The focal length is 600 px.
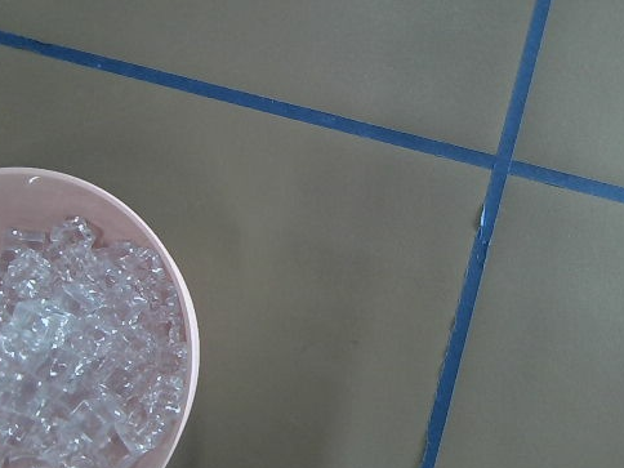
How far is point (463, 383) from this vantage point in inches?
14.85

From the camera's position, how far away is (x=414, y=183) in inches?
15.66

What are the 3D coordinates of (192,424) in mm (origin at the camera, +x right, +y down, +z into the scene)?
(-77, 123, 389)

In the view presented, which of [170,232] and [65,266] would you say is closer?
[65,266]

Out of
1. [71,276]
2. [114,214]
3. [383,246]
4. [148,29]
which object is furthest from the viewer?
[148,29]

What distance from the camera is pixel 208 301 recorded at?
398 mm

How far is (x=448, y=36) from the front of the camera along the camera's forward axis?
0.41 meters

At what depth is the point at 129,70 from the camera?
427mm

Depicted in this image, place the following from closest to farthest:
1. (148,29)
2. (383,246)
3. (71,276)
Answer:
(71,276)
(383,246)
(148,29)

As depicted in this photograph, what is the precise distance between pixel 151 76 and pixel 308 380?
0.24 m

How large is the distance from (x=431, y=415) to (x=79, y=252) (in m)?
0.24

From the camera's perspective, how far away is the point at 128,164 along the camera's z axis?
0.42m

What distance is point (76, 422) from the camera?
35.6cm

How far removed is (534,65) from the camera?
40.2 centimetres

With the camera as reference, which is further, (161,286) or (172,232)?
(172,232)

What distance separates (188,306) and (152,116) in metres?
0.17

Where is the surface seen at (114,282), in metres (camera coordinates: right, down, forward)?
(-0.120, 0.030, 0.366)

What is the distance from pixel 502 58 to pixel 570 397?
0.750 ft

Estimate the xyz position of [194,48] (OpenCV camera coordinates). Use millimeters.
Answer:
(-84, -132, 425)

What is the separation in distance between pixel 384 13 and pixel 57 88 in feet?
0.78

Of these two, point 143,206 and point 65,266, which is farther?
point 143,206

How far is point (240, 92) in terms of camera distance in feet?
1.37

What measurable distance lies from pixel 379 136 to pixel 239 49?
11.8 centimetres
